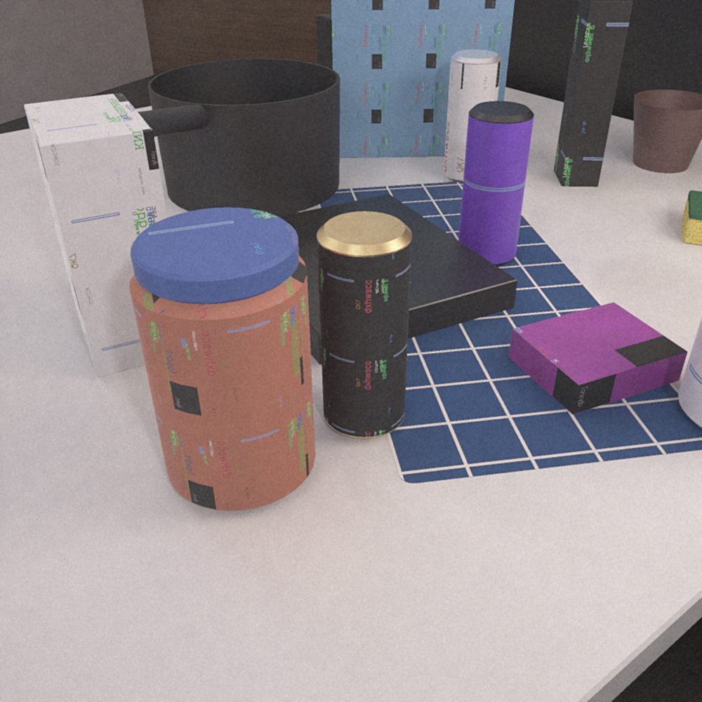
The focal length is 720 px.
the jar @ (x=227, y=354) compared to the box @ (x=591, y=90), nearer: jar
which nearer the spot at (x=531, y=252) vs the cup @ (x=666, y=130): spot at (x=531, y=252)
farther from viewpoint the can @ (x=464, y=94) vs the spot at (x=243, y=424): can @ (x=464, y=94)
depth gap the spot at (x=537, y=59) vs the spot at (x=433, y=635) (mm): 824
